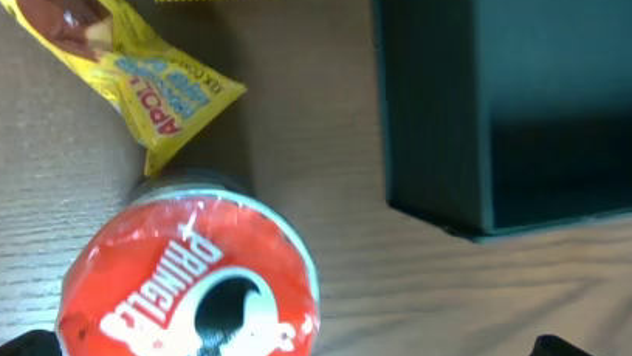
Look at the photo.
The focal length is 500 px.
Q: Which is closer to the camera if you compare the spot at x=316, y=17 and the spot at x=24, y=51?
A: The spot at x=24, y=51.
Q: Which is closer to the camera if you compare the spot at x=614, y=318 and the spot at x=189, y=144?
A: The spot at x=189, y=144.
Q: Which is closer to the camera if you compare the spot at x=408, y=293 and the spot at x=200, y=249?
A: The spot at x=200, y=249.
Q: The spot at x=200, y=249 to the spot at x=189, y=144, how far, in cm?
A: 10.3 centimeters.
Q: How far into the scene is the spot at x=254, y=85, counting from the camera, in cm?
A: 23.3 centimeters.
Q: From the spot at x=408, y=293, how far is the spot at x=24, y=51, in cm?
A: 21.2 centimeters.
